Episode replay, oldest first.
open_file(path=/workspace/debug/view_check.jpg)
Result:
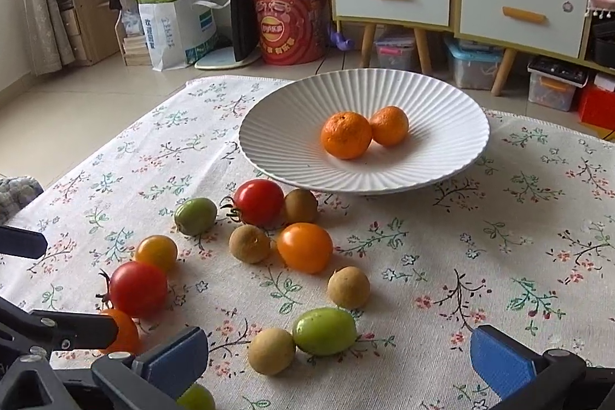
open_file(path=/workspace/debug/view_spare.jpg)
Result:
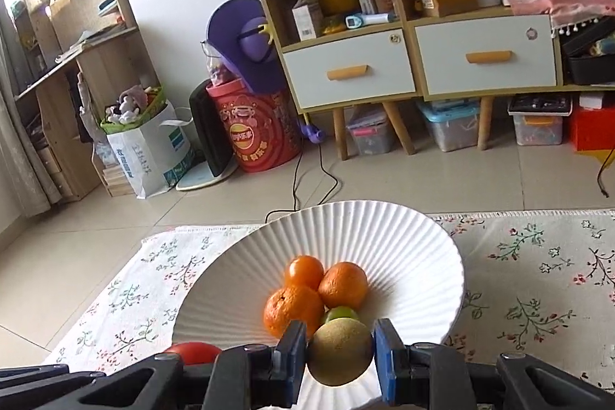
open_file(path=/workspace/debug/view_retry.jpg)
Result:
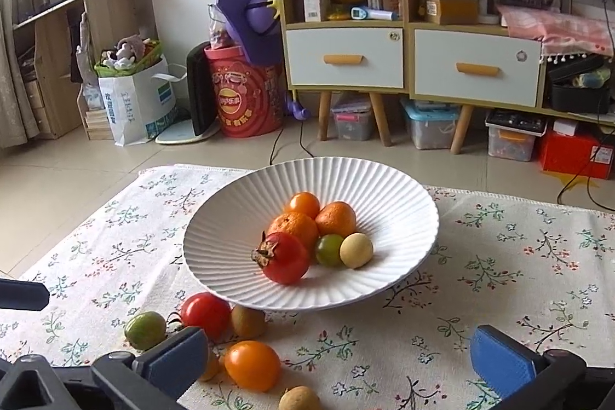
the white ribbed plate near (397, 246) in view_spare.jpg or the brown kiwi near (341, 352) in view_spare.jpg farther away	The white ribbed plate.
